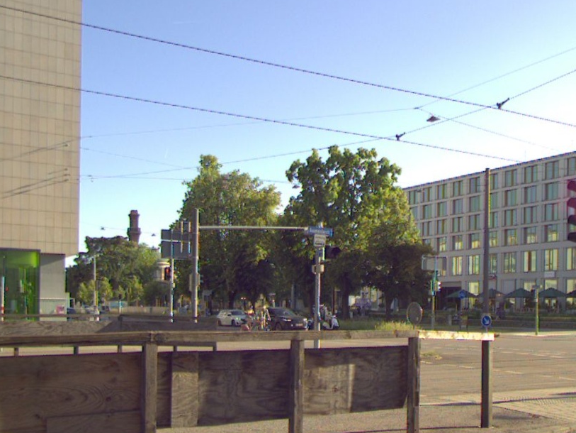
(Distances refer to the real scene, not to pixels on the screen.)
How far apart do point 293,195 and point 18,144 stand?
37.6 metres

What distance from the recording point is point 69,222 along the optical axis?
39.3 metres

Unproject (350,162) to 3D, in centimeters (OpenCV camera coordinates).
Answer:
(592, -485, 6723)

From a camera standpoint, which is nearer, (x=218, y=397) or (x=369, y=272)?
(x=218, y=397)

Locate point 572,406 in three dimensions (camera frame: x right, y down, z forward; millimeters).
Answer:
(3942, 2515, 9400)

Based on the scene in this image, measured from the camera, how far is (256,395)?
242 inches

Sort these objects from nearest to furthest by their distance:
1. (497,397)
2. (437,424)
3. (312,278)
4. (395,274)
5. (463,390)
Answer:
(437,424) → (497,397) → (463,390) → (395,274) → (312,278)

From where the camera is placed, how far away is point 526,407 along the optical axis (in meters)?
9.36

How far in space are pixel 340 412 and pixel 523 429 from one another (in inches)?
82.9

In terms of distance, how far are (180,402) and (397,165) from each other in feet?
209

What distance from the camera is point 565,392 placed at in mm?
10709

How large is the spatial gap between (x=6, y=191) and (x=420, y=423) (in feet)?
114

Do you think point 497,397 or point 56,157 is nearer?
point 497,397

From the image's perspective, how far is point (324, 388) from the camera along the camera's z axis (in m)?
6.55

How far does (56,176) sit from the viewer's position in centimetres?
3918

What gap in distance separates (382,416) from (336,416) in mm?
567

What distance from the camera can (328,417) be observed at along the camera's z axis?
7976 mm

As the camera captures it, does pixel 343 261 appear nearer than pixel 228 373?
No

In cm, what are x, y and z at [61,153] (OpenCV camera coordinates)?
(-1255, -328, 3949)

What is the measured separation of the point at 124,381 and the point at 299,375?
1.66 m

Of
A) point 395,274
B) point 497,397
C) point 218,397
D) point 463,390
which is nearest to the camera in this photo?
point 218,397

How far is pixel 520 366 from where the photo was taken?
16.0m

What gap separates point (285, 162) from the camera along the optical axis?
221 ft
